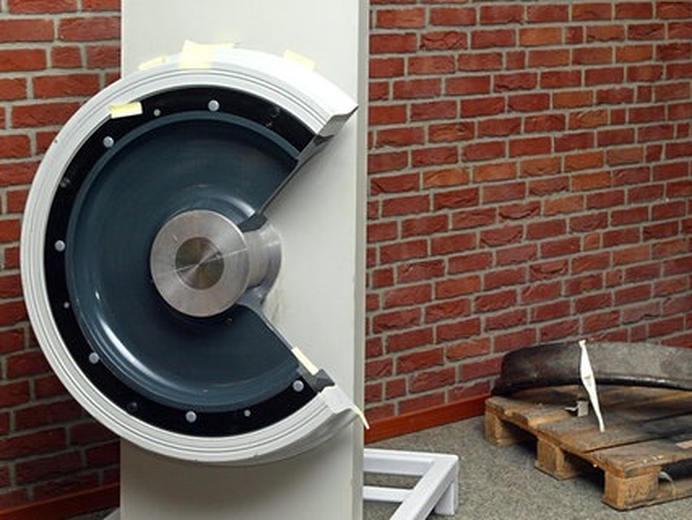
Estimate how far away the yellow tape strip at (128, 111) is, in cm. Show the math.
Opposite edges: (108, 112), (142, 107)
Real size ≈ 7.4 cm
Size in the image = √((142 − 108)² + (112 − 107)²) = 34 px
Focal length ≈ 1540 px
Distance from the camera = focal length × real size / size in the image = 1540 × 7.4 / 34 = 335.2 cm
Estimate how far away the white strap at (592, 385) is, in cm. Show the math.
Opposite edges: (578, 340), (601, 432)
Real size ≈ 26.9 cm
Size in the image = √((601 − 578)² + (432 − 340)²) = 95 px
Distance from the camera = focal length × real size / size in the image = 1540 × 26.9 / 95 = 436.1 cm
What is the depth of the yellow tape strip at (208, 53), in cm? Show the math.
Opposite edges: (182, 45), (234, 47)
Real size ≈ 11.4 cm
Size in the image = √((234 − 182)² + (47 − 45)²) = 52 px
Distance from the camera = focal length × real size / size in the image = 1540 × 11.4 / 52 = 337.6 cm
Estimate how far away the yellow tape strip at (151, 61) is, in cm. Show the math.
Opposite edges: (137, 67), (168, 57)
Real size ≈ 7.2 cm
Size in the image = √((168 − 137)² + (67 − 57)²) = 33 px
Distance from the camera = focal length × real size / size in the image = 1540 × 7.2 / 33 = 336.0 cm
